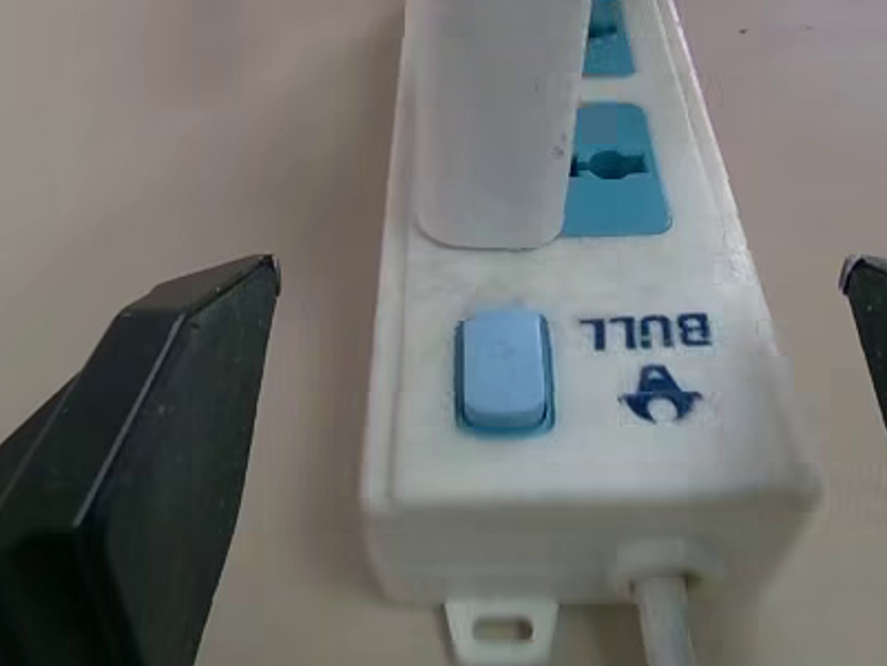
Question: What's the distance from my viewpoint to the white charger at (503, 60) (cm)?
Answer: Approximately 10 centimeters.

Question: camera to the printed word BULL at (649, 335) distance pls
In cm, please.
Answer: Approximately 12 centimeters.

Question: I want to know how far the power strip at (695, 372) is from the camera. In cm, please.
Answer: Approximately 11 centimeters.

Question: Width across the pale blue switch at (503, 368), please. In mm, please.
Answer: Approximately 12 millimeters.

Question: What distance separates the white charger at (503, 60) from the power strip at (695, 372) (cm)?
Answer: Approximately 5 centimeters.

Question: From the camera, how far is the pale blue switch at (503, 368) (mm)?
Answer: Approximately 110 millimeters.

